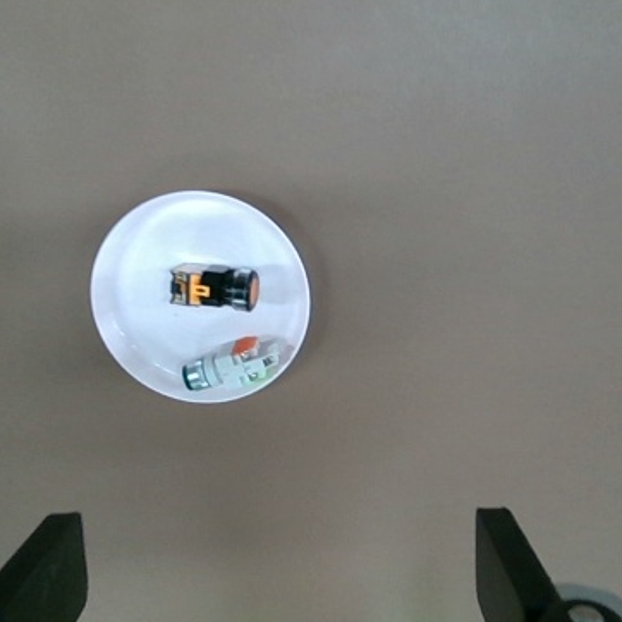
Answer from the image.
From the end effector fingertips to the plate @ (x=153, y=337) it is 43.7 cm.
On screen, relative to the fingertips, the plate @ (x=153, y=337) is higher.
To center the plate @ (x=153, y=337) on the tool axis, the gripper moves 13.3 cm to the left and 3.8 cm down.
